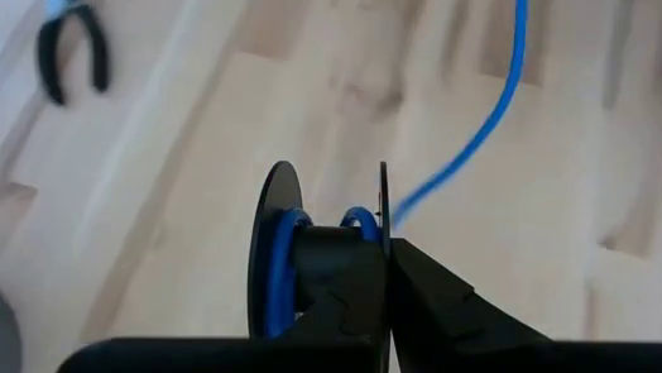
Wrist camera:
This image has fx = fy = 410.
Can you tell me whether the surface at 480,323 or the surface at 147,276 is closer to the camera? The surface at 480,323.
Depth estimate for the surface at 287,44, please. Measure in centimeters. The depth is 31.2 centimeters.
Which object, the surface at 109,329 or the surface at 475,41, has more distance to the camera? The surface at 475,41 is the farther one.
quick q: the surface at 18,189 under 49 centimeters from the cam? Yes
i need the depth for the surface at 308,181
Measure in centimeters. It's about 27.3 centimeters away.
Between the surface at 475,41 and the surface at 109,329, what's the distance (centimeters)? Roughly 31.7 centimeters.
